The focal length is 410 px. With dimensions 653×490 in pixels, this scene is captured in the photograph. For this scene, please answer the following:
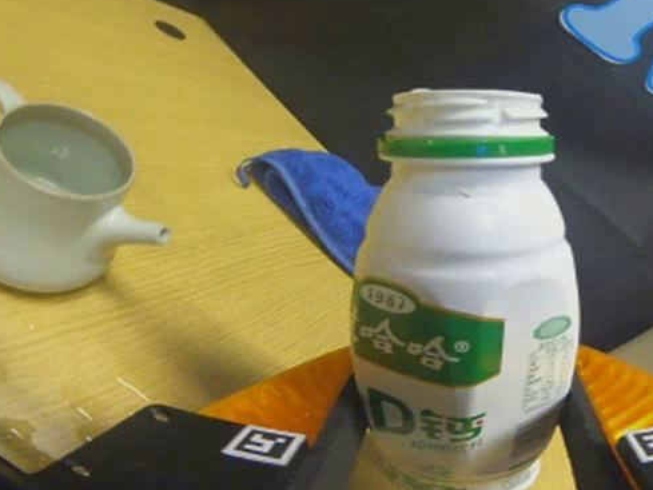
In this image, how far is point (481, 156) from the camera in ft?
0.253

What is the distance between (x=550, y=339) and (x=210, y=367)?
160 mm

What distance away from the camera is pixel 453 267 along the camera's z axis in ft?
0.267

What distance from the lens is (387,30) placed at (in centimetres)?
43.9

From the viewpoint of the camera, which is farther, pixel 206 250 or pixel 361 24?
pixel 361 24

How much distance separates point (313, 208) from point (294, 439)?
265mm

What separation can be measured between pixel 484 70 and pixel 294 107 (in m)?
0.255

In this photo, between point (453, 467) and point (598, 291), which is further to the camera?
point (598, 291)

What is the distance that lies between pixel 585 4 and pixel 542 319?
48.9 cm

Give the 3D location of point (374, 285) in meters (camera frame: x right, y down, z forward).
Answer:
(0.011, 0.011, 0.094)

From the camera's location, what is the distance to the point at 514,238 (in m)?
0.079

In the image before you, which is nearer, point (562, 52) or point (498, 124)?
point (498, 124)

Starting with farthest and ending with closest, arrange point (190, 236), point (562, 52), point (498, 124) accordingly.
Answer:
point (562, 52), point (190, 236), point (498, 124)

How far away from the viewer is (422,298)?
0.277 feet

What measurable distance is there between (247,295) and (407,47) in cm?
38.8

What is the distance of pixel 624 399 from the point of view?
0.081 m

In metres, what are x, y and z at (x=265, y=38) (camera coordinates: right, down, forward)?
(-0.112, -0.334, 0.514)

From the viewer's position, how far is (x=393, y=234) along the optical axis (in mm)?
90

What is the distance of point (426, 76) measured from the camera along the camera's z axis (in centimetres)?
43.4

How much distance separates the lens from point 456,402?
0.089 meters

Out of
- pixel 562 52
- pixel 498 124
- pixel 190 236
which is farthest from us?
pixel 562 52

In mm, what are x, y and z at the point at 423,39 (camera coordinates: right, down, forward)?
(105, -284, 423)

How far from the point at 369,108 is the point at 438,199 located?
0.431m
